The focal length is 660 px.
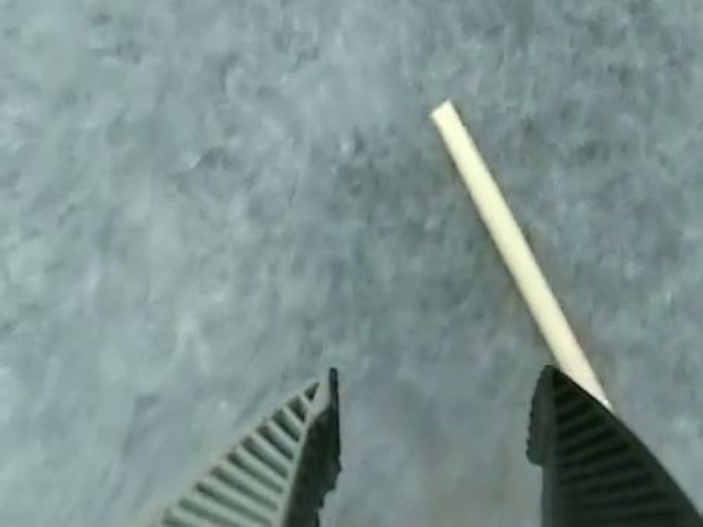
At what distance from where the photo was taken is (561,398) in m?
0.12

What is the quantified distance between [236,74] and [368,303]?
54mm

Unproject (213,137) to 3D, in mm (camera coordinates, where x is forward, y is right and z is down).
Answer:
(136, -27, -25)

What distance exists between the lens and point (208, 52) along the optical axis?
13.3 cm

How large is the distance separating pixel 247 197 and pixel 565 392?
7.3cm

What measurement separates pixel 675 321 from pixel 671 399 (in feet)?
0.07

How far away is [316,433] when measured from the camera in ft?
0.37

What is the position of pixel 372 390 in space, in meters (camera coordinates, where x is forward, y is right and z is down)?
(0.148, 0.005, 0.029)

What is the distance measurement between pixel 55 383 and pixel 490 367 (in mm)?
93

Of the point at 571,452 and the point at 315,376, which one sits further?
the point at 315,376

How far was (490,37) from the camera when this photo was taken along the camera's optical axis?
0.14 metres

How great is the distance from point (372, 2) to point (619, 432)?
0.09 meters

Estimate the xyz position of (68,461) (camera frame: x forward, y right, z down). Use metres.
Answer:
(0.143, -0.059, 0.042)

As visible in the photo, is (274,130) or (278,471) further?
(274,130)

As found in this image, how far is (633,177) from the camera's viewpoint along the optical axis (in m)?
0.15

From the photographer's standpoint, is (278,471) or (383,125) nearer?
(278,471)

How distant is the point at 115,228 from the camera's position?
0.14 m

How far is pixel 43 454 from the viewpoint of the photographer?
0.14 meters

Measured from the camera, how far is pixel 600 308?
15.1 cm

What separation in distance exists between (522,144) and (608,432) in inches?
2.57

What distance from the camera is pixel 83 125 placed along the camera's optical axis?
13.3cm
